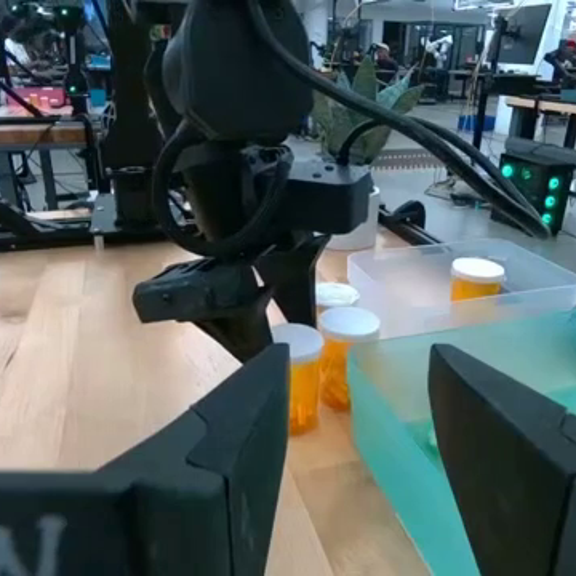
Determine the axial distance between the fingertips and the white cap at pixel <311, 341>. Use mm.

220mm more.

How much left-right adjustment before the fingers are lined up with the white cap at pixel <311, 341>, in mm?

10mm left or so.

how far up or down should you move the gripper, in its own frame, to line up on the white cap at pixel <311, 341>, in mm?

Move the gripper 102mm down.

